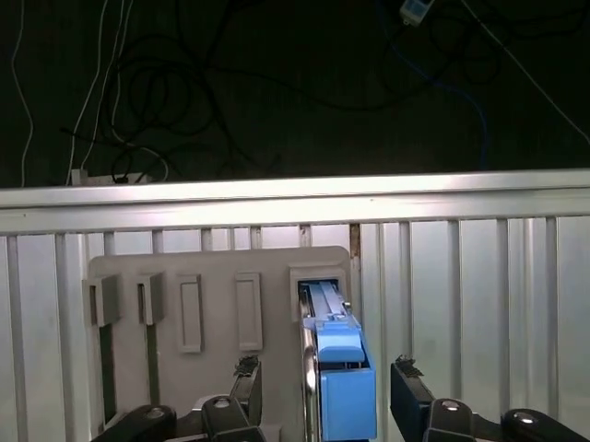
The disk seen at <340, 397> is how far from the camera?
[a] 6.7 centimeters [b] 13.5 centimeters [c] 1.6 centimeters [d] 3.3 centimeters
b

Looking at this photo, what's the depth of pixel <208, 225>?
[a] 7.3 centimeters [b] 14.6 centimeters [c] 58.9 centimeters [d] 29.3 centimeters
d

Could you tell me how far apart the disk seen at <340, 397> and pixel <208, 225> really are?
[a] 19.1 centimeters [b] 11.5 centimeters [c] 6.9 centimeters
a

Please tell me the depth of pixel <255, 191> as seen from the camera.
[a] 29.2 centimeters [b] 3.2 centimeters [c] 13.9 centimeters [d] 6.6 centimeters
a

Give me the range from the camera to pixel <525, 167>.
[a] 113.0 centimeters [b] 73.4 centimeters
a

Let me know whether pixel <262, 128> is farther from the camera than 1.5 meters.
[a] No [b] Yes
a

